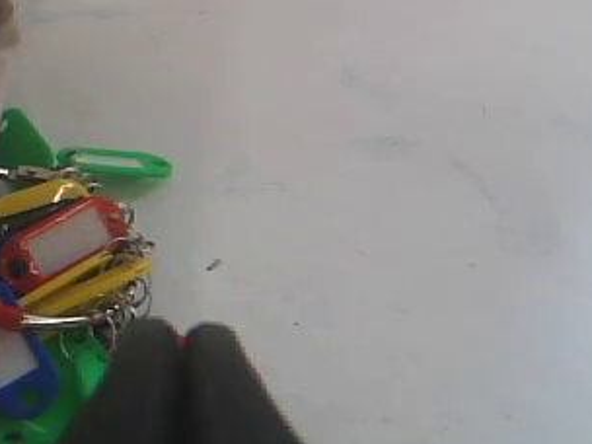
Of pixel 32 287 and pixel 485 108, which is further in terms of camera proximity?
pixel 485 108

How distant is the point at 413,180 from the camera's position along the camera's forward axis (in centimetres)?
40.2

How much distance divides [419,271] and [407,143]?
78 millimetres

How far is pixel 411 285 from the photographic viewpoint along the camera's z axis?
0.36 meters

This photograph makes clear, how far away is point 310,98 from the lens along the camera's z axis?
0.44m

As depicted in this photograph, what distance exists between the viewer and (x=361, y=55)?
0.47 m

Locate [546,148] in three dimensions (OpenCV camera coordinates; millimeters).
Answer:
(106, -32, 427)

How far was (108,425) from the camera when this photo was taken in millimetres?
90

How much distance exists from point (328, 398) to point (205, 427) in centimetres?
22.6

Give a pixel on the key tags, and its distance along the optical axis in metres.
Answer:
(67,240), 0.330 metres

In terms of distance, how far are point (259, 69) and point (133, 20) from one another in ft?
0.25

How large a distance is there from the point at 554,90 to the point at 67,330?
26.8 cm

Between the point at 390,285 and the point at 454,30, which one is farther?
the point at 454,30

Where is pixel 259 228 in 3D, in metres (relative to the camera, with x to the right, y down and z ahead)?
(-0.014, 0.003, 0.369)

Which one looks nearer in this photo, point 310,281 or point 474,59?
point 310,281

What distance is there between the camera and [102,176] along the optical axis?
14.85 inches

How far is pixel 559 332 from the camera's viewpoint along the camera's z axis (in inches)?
13.68

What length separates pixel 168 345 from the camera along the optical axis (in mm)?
108
